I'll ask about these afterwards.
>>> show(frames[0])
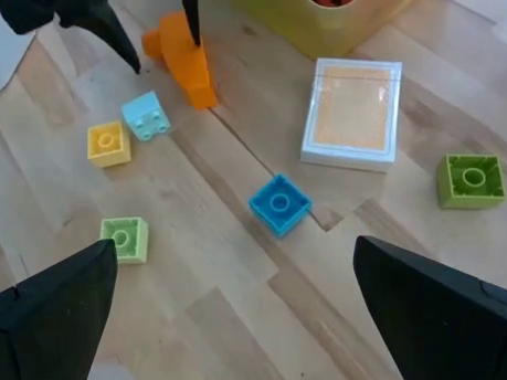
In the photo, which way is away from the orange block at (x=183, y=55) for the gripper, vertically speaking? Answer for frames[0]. down
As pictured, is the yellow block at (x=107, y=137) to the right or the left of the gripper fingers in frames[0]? left
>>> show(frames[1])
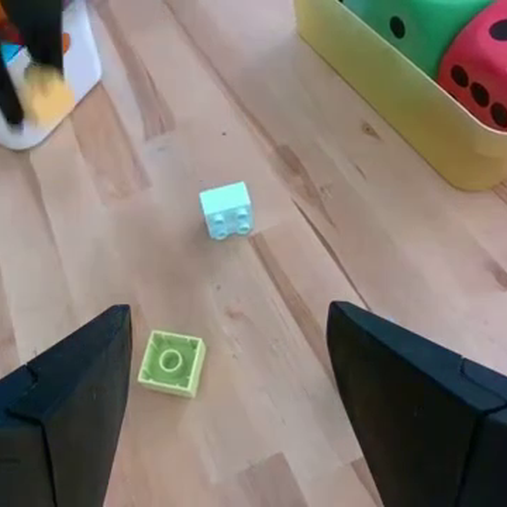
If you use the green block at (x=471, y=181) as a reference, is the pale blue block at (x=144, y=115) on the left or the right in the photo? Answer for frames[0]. left
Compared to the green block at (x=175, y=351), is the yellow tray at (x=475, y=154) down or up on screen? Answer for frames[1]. up
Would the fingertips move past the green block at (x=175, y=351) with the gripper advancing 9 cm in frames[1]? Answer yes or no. No.
